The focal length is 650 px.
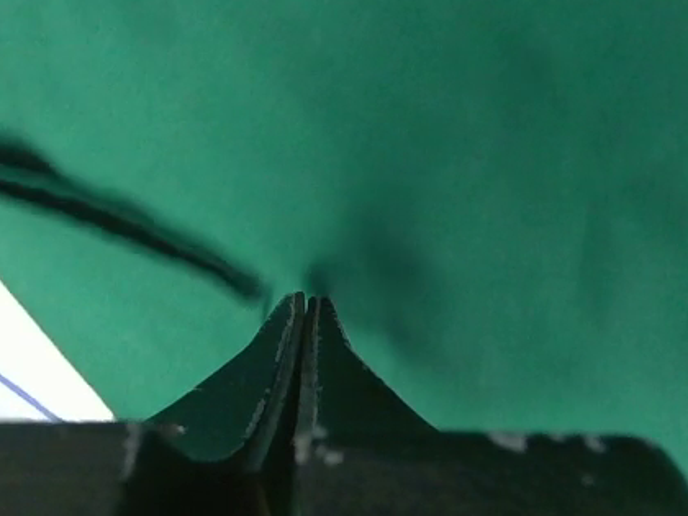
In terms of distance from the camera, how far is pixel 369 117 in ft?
0.39

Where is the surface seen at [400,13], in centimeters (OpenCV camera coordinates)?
(0.9, -3.9, 10.1)

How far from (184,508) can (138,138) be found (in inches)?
4.86

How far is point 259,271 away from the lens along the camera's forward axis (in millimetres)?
165

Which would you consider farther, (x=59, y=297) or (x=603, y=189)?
(x=59, y=297)

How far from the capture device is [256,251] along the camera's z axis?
0.525ft

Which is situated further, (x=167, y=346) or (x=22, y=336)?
(x=22, y=336)

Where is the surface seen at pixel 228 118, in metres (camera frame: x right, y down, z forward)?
(-0.024, -0.029, 0.134)

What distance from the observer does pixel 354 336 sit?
166 millimetres

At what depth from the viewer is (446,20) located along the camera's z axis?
0.10m

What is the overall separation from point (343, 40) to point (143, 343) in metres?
0.15

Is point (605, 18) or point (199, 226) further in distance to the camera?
point (199, 226)

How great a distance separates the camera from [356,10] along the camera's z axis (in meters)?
0.10

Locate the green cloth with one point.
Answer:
(518, 81)

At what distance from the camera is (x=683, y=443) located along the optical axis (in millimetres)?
139

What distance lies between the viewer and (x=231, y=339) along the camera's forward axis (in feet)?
0.63

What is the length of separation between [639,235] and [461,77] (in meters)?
0.04

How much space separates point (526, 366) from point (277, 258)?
0.207 feet
